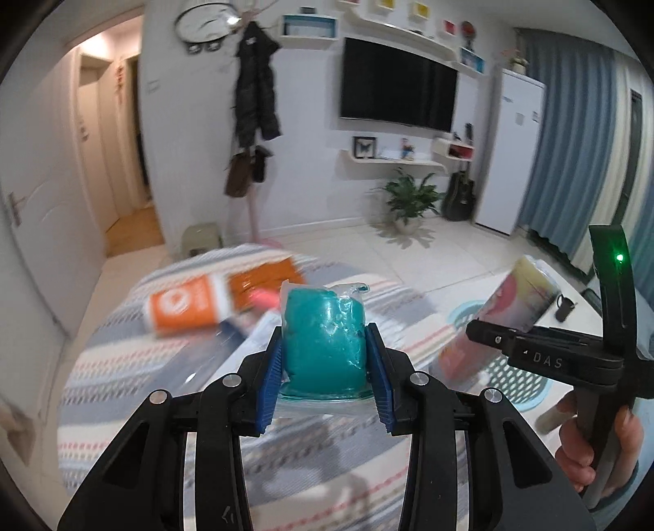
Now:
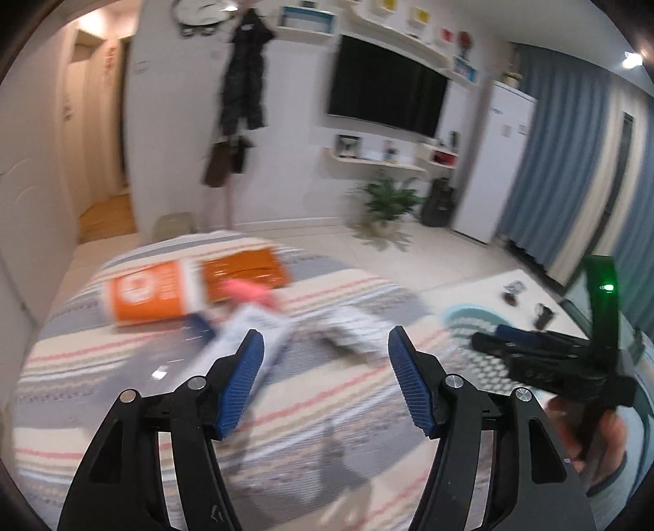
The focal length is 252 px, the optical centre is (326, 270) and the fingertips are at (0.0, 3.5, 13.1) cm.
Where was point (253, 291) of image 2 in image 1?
[276, 299]
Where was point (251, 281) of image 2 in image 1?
[275, 290]
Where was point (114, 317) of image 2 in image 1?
[154, 327]
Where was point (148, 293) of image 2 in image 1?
[184, 305]
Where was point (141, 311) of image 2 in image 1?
[179, 321]
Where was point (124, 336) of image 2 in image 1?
[164, 342]
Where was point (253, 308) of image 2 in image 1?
[277, 314]
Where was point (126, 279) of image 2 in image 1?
[165, 294]
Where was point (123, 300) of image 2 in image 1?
[163, 312]
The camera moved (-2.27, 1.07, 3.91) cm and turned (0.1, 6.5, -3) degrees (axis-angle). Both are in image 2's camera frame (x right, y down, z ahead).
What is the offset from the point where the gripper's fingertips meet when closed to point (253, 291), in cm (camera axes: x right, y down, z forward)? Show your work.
In image 1: (276, 299)
Lens distortion: too large to triangulate
Estimated depth ~ 24.7 cm
Right of the camera ~ -7.4 cm
Down from the camera ~ 2.2 cm
From the fingertips = (right, down, depth) - fingertips = (-7.4, 2.2, 24.7) - (0.0, 3.5, 13.1) = (-7.4, -1.3, 11.6) cm
Would the fingertips close on that exact spot? no
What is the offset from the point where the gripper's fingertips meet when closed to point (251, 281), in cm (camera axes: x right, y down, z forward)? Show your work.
In image 1: (275, 290)
Lens distortion: small
With the camera's turn undone = (275, 290) rotated by (-0.1, -6.5, 3) degrees = (243, 288)
Shift in x = 243 - 251 = -8 px, too small to triangulate
Estimated depth ~ 29.9 cm
Right of the camera ~ -9.2 cm
Down from the camera ~ 1.4 cm
From the fingertips = (right, down, depth) - fingertips = (-9.2, 1.4, 29.9) - (0.0, 3.5, 13.1) = (-9.2, -2.1, 16.8) cm
Would the fingertips close on that exact spot? no
